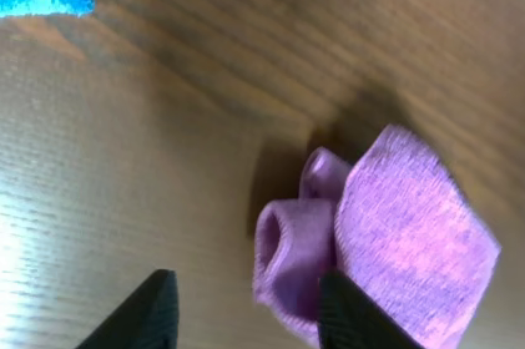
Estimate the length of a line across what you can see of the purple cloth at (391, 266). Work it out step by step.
Actual size ≈ 13.2 cm
Edge pixels: (300, 186), (464, 331)
Apparent size = √((464 − 300)² + (331 − 186)²) = 219 px
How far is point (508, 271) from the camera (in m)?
0.33
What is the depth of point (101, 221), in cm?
21.1
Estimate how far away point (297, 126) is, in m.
0.24
